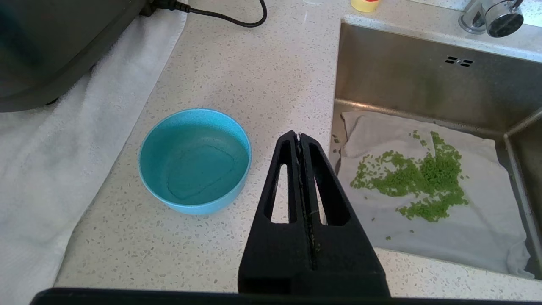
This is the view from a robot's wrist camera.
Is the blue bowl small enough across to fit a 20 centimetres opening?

Yes.

